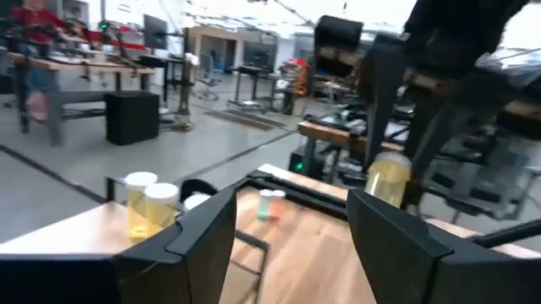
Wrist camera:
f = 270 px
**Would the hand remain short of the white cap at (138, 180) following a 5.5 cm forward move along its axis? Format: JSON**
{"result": true}

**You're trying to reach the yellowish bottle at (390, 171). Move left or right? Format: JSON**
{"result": "right"}

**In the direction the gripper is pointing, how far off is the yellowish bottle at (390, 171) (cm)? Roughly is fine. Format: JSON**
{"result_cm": 7}

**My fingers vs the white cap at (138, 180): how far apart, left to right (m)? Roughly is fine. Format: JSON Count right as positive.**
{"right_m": -0.13}

